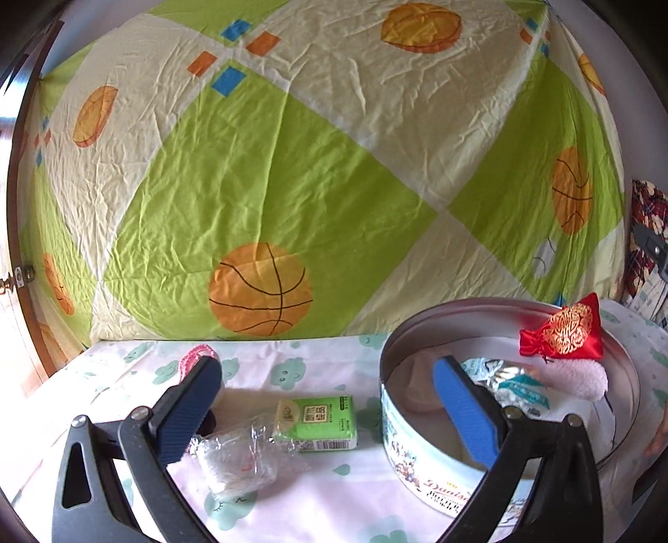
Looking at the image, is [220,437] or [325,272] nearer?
[220,437]

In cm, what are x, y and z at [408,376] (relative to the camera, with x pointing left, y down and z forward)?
(-8.4, 9.3, 23.9)

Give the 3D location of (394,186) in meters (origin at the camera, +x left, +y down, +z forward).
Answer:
(-0.081, -0.119, 0.281)

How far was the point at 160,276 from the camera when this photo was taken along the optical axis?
322mm

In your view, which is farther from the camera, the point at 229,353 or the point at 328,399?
the point at 229,353

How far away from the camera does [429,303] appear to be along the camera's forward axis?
1.178 feet

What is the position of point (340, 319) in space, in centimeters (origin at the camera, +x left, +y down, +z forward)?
(-2.1, 4.9, 36.7)

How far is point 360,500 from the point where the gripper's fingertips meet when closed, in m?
0.123

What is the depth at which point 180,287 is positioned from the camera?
327 millimetres

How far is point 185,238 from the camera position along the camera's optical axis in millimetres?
301

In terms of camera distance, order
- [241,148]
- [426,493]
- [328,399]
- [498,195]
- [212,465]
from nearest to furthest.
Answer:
[426,493] < [212,465] < [328,399] < [241,148] < [498,195]

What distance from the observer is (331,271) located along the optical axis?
0.325m

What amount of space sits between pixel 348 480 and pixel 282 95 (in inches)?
15.61

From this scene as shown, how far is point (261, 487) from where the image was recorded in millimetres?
147

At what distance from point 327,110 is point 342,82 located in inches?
1.74

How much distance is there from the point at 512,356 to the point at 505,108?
34.4 cm

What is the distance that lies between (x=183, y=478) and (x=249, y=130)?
372 millimetres

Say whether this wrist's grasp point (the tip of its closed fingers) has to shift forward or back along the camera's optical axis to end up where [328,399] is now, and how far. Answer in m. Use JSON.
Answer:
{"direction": "forward", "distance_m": 0.085}

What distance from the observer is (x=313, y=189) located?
280 millimetres

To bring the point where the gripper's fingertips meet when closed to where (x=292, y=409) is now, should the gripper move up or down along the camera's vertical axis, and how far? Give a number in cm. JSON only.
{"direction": "down", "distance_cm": 7.5}

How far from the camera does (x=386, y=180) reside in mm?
278

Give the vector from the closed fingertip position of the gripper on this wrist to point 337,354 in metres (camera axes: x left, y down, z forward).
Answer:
(-0.015, 0.057, 0.200)

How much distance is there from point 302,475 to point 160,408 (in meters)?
0.148

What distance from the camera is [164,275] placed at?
32.2 cm

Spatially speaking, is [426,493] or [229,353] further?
[229,353]

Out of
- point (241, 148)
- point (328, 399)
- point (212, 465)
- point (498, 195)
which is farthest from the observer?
point (498, 195)

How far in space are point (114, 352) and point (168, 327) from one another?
167mm
